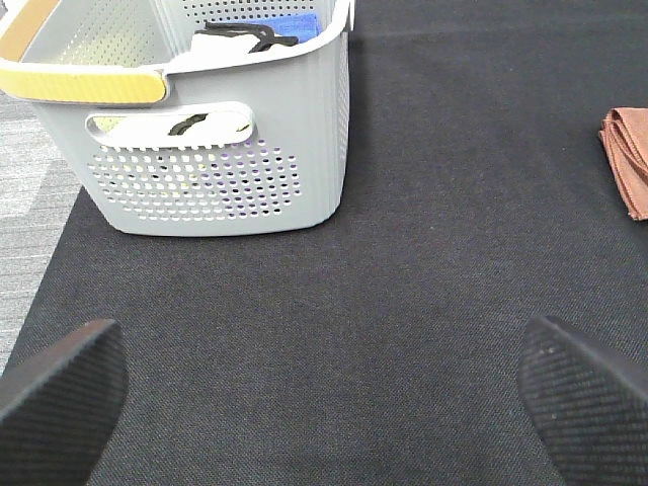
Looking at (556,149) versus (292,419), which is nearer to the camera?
(292,419)

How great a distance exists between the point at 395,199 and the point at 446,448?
0.21m

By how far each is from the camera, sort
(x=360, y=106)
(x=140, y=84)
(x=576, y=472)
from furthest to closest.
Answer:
(x=360, y=106) > (x=140, y=84) > (x=576, y=472)

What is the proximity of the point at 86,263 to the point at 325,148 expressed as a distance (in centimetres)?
23.1

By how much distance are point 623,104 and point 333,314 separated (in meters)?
0.36

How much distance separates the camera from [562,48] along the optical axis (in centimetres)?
56.7

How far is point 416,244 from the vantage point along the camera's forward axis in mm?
411

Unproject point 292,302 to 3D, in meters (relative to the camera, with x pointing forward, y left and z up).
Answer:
(0.386, 0.023, -0.063)

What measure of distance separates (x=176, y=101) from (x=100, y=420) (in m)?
0.25

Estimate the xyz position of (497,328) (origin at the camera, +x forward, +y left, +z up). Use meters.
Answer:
(0.360, -0.126, -0.077)

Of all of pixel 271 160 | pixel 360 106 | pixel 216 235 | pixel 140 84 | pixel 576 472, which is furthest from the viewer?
pixel 360 106

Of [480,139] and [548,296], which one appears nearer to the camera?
[548,296]

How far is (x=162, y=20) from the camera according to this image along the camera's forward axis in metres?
0.58

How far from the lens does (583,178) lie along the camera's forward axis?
1.456 ft

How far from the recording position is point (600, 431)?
0.280 ft

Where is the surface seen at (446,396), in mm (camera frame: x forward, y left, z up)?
(332, -82, -116)

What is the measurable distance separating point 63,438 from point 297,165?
0.958 ft

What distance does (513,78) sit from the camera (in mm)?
540

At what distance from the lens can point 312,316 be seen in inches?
14.83

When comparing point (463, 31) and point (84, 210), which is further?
point (463, 31)

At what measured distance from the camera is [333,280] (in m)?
0.40

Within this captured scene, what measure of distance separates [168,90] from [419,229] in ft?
0.75

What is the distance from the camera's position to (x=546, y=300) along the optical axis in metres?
0.37
